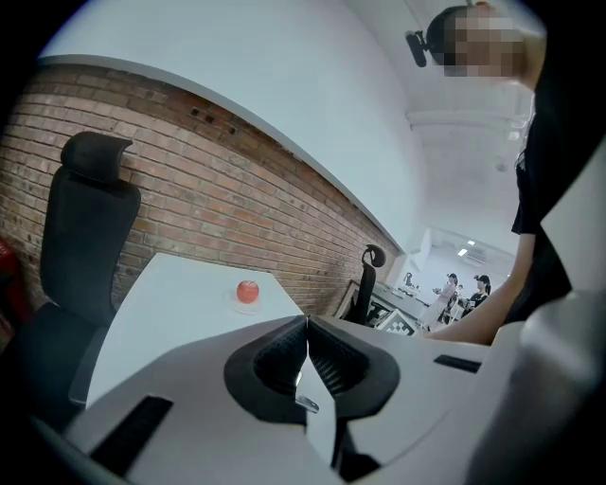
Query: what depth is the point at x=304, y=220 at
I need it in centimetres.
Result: Close to 93.7 cm.
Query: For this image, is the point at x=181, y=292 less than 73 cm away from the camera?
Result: yes
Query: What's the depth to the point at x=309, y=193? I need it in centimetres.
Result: About 89.2 cm.
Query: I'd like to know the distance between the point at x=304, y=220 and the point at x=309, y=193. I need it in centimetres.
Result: Approximately 17.6 cm.
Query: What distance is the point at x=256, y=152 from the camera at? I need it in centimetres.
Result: I'd estimate 62.2 cm.
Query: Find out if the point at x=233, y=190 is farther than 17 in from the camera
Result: yes
